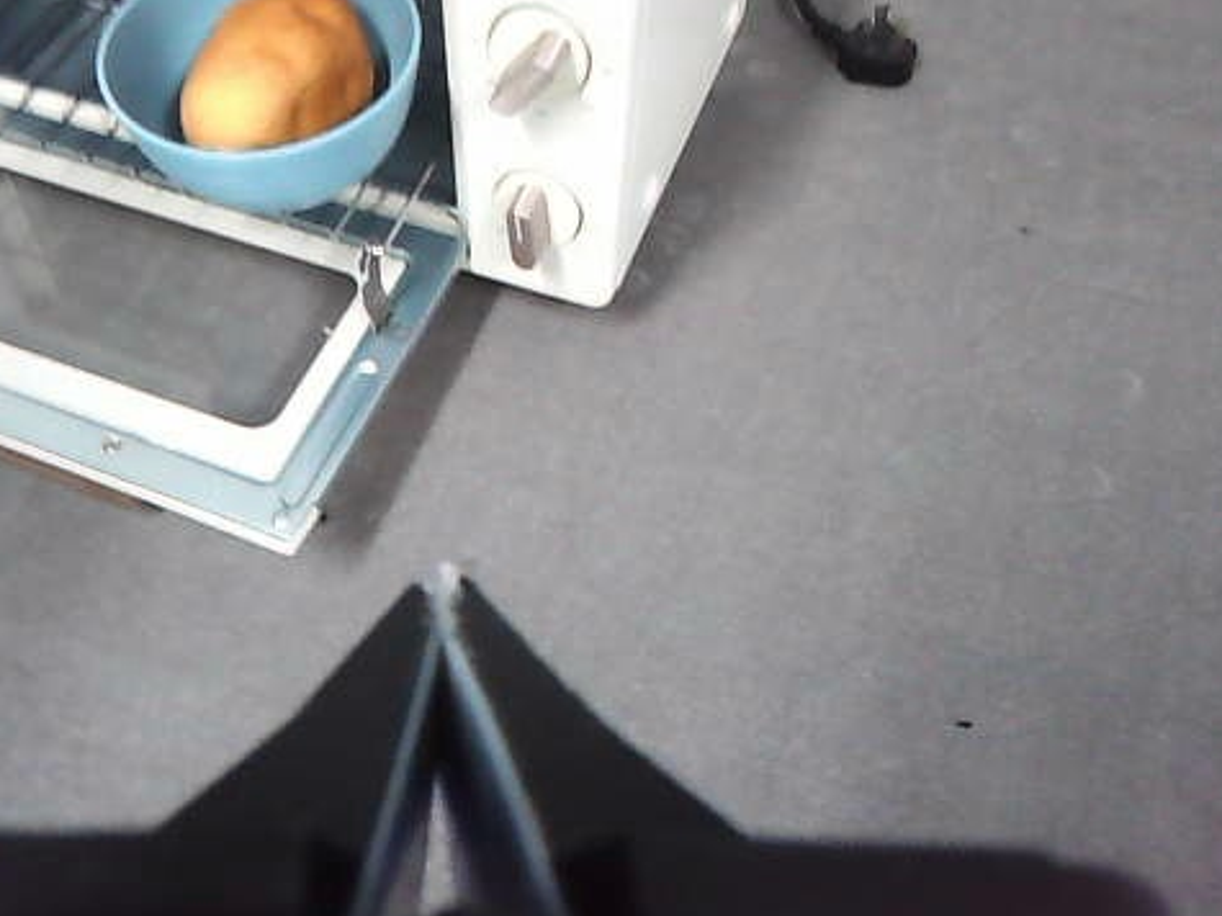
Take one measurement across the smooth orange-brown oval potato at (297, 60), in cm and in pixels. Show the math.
True size ≈ 7.0 cm
Edge pixels: (180, 94), (366, 41)
Apparent size = √((366 - 180)² + (94 - 41)²) = 193 px
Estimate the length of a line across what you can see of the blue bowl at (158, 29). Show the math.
True size ≈ 12.1 cm
Edge pixels: (98, 44), (410, 96)
Apparent size = √((410 - 98)² + (96 - 44)²) = 316 px
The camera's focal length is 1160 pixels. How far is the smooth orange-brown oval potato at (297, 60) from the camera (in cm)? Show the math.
Distance from the camera = focal length · true size / apparent size = 1160 · 7.0 / 193 = 42.1 cm
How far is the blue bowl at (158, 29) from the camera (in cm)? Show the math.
Distance from the camera = focal length · true size / apparent size = 1160 · 12.1 / 316 = 44.4 cm
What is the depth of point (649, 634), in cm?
43.6
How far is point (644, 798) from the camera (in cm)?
8.5
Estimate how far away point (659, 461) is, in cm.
48.0
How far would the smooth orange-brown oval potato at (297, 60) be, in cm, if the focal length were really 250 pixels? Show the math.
Distance from the camera = focal length · true size / apparent size = 250 · 7.0 / 193 = 9.1 cm
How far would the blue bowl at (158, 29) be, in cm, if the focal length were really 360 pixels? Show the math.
Distance from the camera = focal length · true size / apparent size = 360 · 12.1 / 316 = 13.8 cm
